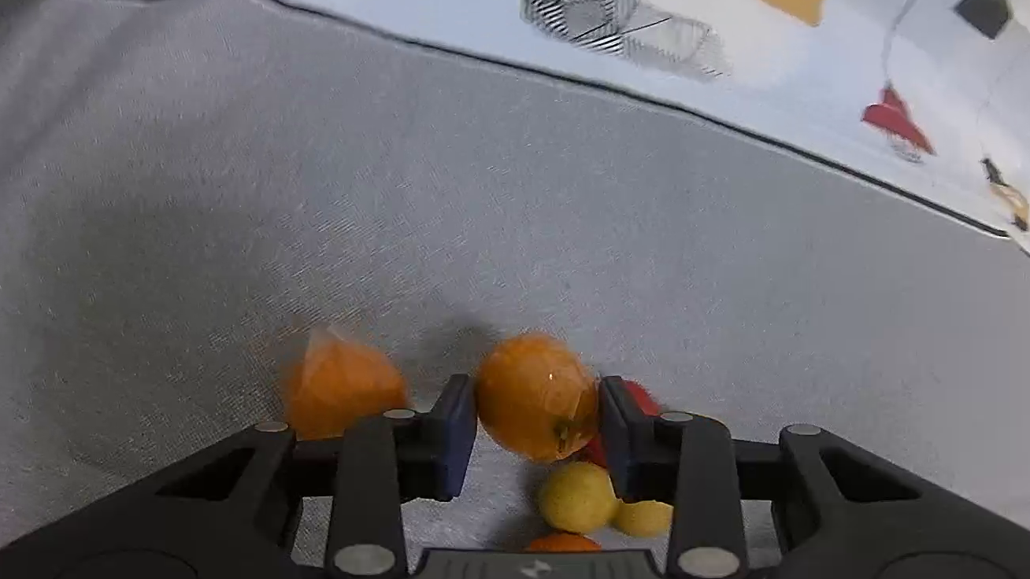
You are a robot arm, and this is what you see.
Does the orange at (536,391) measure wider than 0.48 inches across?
yes
